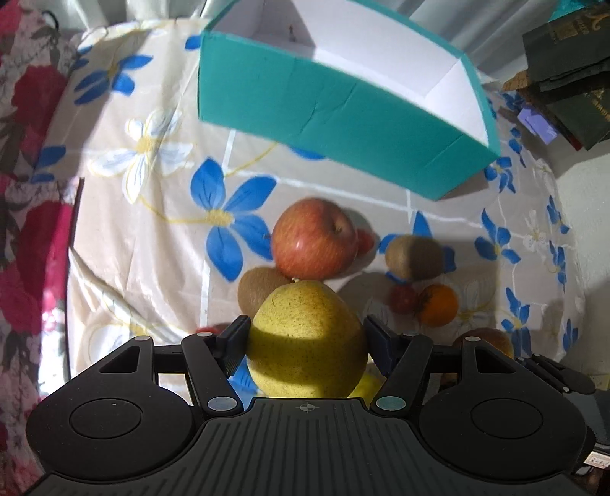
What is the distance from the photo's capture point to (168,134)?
0.242 m

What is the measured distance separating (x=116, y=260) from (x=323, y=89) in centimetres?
21.6

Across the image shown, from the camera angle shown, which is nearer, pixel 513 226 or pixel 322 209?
pixel 322 209

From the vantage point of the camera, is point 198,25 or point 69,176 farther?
point 198,25

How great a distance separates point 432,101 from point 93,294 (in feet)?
1.580

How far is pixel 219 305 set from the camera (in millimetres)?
216

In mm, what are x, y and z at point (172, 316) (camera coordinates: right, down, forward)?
(-103, 53, 202)

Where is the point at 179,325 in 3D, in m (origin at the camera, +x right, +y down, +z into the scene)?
(-0.098, 0.060, 0.202)

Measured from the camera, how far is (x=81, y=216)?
0.649ft

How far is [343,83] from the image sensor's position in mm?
189

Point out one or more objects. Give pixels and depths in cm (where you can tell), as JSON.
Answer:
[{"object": "flowered tablecloth", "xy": [153, 213], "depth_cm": 21.7}, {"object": "yellow pear", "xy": [305, 343], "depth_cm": 10.8}, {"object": "red apple", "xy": [315, 240], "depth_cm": 19.4}, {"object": "open teal box", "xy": [344, 114], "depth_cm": 22.0}, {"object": "red-flowered cloth", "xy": [30, 229]}]

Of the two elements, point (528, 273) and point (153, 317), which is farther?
point (528, 273)

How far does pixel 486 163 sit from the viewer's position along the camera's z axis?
9.10 inches

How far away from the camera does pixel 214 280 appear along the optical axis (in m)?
0.220

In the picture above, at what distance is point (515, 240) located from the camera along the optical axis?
14.06 inches

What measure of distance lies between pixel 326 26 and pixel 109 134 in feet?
1.004

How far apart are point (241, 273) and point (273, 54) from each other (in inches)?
6.77

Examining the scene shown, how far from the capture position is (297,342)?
4.29 inches
